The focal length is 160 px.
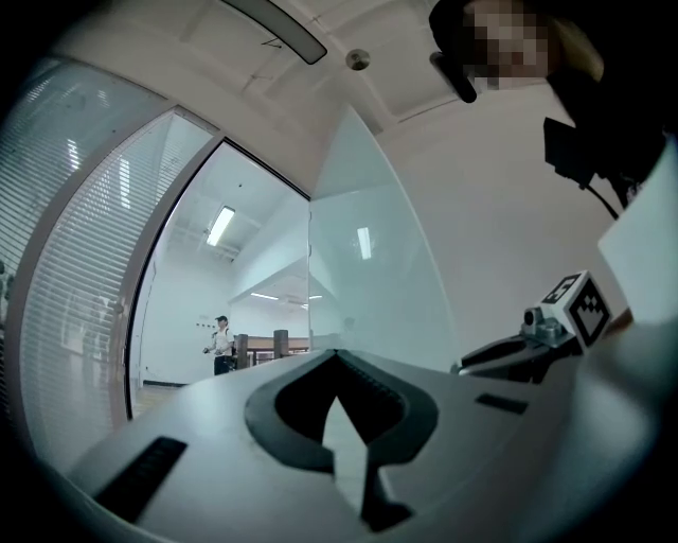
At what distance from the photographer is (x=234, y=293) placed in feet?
10.899

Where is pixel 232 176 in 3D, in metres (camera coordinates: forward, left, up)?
(2.224, 1.813, 1.649)

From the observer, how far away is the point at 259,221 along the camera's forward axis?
3.179 m

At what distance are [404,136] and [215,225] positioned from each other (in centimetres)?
307.7

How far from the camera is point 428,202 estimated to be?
34.17 inches

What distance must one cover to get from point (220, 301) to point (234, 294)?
0.554 meters

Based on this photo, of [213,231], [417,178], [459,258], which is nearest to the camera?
[459,258]

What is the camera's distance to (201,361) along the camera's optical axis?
2.664 metres

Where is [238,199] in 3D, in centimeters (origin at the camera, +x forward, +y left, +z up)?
(264.2, 190.2, 138.9)

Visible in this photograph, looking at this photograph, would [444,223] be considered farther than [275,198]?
No

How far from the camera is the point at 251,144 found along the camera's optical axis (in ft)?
3.055

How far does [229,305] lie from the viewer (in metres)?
3.530

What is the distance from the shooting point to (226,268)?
12.128 feet

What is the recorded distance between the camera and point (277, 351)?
1849 millimetres

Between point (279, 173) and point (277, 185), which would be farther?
point (277, 185)

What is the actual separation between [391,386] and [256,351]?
11.588 ft

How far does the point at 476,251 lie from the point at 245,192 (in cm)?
337.6
